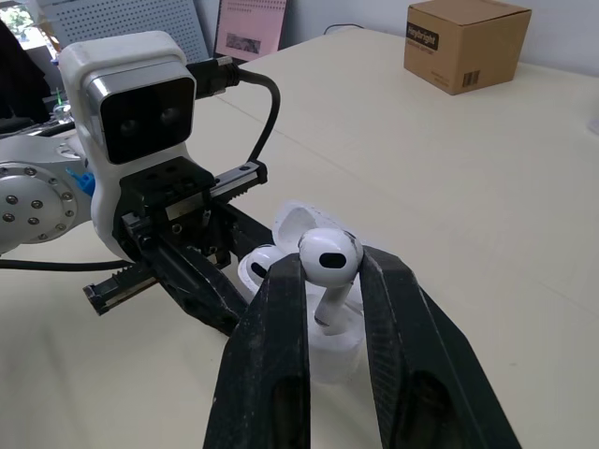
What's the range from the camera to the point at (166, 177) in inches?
6.8 inches.
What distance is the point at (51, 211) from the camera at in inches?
8.4 inches.
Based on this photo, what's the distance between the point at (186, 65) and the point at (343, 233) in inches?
4.5 inches.
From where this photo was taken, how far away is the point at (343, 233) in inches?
3.8 inches.
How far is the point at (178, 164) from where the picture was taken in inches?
7.1 inches.
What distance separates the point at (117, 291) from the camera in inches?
6.2 inches.
